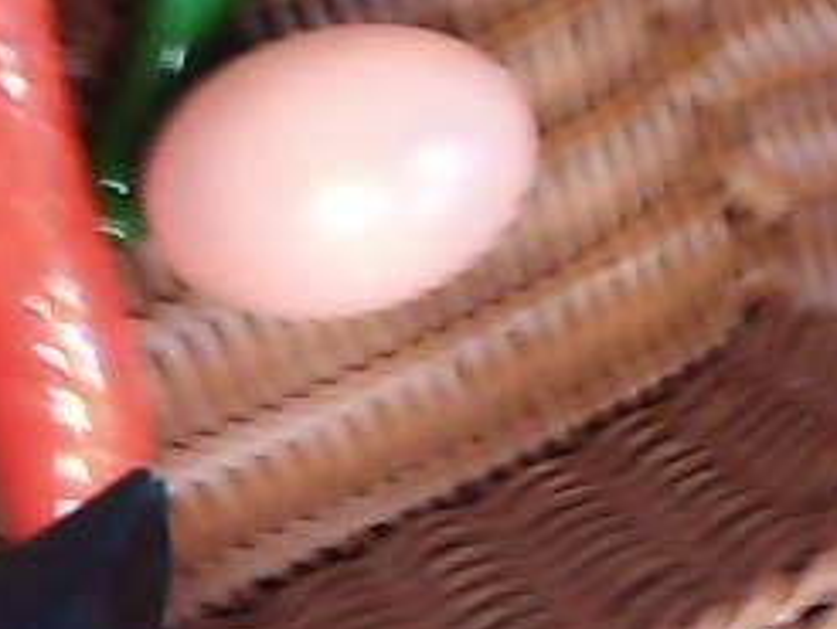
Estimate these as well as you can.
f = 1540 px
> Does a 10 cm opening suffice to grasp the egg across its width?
yes
